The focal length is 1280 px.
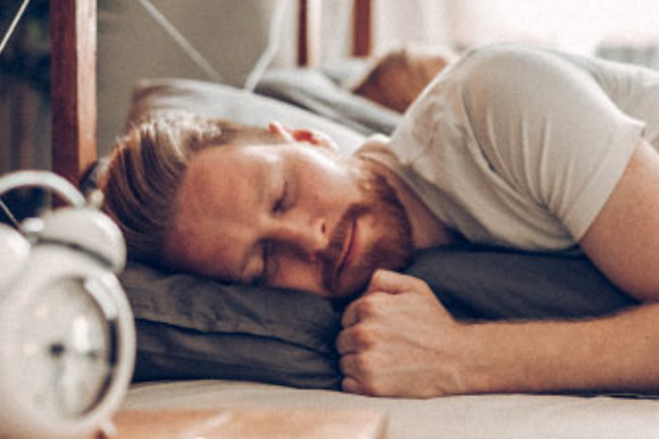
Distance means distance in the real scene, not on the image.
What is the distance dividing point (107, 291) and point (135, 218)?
0.58 meters

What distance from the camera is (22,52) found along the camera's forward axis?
2795mm

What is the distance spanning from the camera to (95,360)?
2.11ft

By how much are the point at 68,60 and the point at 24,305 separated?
75cm

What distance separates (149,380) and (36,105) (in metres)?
1.94

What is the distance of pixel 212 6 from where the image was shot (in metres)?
3.01

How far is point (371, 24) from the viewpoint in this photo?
2.73m

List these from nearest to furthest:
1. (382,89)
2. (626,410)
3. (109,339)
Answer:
1. (109,339)
2. (626,410)
3. (382,89)

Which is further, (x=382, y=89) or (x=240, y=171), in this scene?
(x=382, y=89)

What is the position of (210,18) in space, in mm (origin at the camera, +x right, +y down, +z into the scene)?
(-275, -469, 3007)

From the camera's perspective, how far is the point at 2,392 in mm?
582

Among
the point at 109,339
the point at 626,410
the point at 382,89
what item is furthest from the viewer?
the point at 382,89

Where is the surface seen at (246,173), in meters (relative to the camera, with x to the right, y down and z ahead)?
(-0.07, -0.04, 1.17)

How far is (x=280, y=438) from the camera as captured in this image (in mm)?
670

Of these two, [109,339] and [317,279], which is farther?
[317,279]

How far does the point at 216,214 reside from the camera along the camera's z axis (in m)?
1.19

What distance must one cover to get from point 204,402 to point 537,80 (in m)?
0.43

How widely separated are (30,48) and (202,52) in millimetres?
411

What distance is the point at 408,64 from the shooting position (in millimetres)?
1899

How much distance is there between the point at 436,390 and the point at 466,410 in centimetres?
5

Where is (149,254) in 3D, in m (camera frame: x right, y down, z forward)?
(-0.17, 0.03, 1.24)

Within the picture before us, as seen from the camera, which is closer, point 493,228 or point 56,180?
point 56,180

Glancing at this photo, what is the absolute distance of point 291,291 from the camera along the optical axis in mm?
1225
